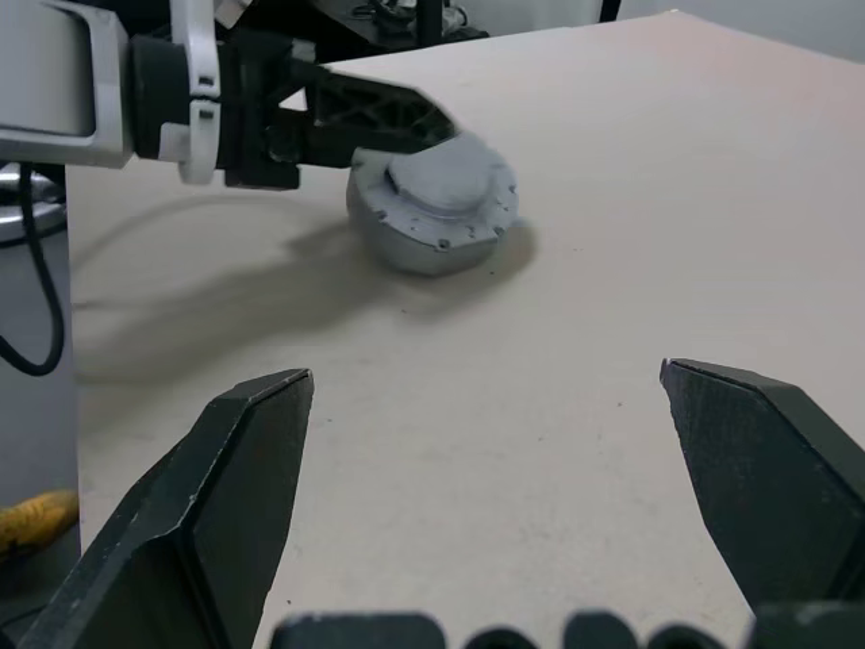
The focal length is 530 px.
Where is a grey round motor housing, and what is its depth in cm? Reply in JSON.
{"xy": [407, 246], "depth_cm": 25.8}
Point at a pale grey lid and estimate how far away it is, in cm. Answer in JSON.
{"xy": [446, 175], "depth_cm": 26.6}
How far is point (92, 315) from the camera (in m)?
0.260
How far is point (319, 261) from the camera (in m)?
0.289
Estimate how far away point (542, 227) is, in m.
0.310
